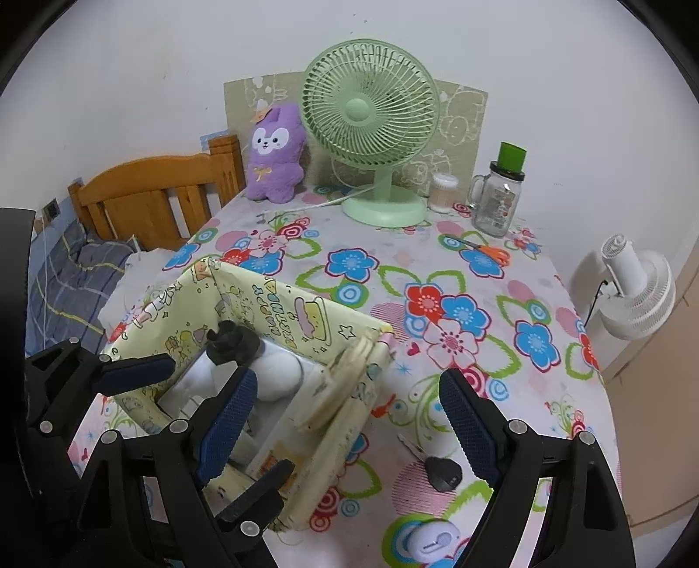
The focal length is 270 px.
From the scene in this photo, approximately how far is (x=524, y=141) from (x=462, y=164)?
6.71 inches

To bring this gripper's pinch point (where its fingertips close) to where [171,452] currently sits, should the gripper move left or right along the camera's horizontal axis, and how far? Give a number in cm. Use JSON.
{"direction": "left", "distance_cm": 5.2}

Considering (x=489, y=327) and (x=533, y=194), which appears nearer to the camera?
(x=489, y=327)

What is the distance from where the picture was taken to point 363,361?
0.548 feet

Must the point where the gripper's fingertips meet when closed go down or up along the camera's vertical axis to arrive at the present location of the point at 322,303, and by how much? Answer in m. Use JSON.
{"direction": "up", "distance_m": 0.033}

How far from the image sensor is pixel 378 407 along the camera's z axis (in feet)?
0.786

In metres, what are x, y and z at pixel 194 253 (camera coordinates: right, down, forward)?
(-0.268, -0.080, 0.412)

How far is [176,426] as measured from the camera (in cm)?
6.7

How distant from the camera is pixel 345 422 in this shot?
0.461 feet

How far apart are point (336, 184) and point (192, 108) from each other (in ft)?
1.496

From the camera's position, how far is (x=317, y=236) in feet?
1.453

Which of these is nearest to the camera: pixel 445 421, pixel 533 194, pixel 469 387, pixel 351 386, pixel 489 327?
pixel 469 387

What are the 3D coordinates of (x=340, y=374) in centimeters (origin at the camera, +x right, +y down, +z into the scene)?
(-0.5, 4.6, 16.3)

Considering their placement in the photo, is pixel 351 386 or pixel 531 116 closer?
pixel 351 386

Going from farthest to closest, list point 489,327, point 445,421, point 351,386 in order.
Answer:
point 489,327
point 445,421
point 351,386

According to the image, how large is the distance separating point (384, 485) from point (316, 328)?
0.148 meters

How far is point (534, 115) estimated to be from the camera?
37.7 centimetres

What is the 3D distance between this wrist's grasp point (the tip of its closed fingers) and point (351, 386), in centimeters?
3.2

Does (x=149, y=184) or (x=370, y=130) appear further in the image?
(x=149, y=184)

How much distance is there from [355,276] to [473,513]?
0.320 meters

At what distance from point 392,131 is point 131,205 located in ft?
2.885

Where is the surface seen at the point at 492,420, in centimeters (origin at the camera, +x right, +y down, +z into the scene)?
(4.7, 4.0, 7.2)

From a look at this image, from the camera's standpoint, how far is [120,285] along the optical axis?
455 mm

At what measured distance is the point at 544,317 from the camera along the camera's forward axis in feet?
1.058

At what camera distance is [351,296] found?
0.343 m

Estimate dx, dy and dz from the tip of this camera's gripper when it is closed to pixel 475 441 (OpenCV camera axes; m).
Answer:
(0.041, 0.011, -0.056)

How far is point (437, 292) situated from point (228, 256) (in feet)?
1.073
